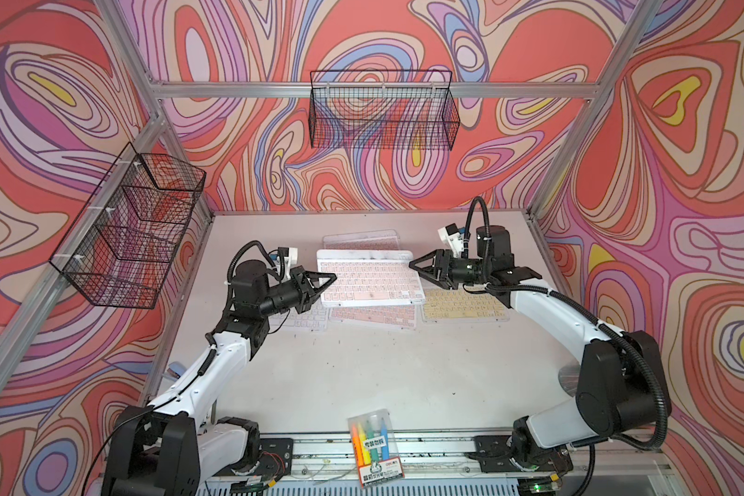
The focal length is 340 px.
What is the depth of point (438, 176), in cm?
115.9
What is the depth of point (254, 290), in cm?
61.3
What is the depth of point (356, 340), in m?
0.92
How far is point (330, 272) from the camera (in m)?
0.78
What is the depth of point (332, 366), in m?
0.88
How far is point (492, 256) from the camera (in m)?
0.69
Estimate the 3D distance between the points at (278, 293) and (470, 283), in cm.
41.3
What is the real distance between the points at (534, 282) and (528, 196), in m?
0.72
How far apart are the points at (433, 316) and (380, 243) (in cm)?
29.9
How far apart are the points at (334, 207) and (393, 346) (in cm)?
56.3
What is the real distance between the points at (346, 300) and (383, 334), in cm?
24.7
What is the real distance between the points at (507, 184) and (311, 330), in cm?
82.1
